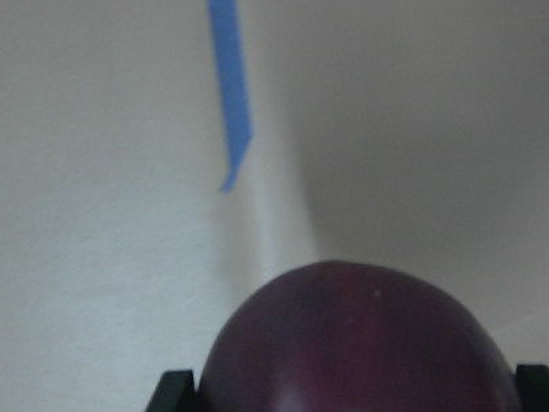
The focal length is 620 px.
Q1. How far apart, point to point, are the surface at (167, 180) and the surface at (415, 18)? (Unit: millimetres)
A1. ~126 mm

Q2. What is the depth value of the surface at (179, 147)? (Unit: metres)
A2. ~0.27 m

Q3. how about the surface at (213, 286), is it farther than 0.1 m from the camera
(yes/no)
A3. yes

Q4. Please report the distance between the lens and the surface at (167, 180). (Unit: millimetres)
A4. ~270 mm

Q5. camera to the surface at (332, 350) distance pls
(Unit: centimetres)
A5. ~15 cm

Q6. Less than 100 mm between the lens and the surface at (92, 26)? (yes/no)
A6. no

